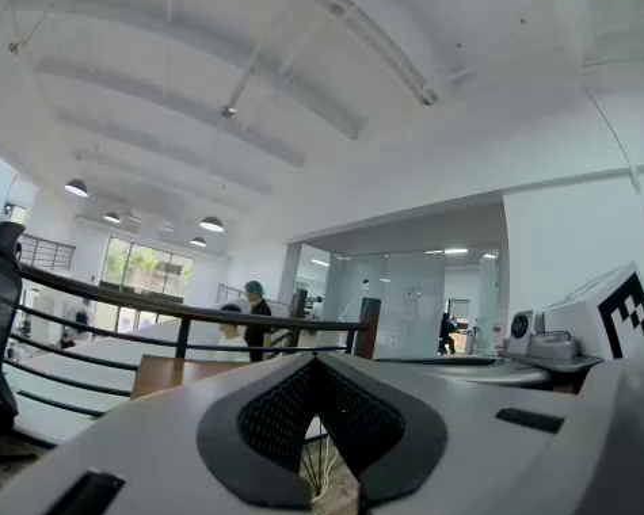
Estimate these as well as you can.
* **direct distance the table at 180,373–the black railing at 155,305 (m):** 0.41
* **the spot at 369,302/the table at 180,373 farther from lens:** spot at 369,302
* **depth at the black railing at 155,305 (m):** 0.93
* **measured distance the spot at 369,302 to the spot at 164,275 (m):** 6.68
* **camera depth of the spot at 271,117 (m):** 2.82
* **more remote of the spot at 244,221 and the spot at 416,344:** spot at 244,221
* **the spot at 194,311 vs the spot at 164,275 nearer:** spot at 194,311
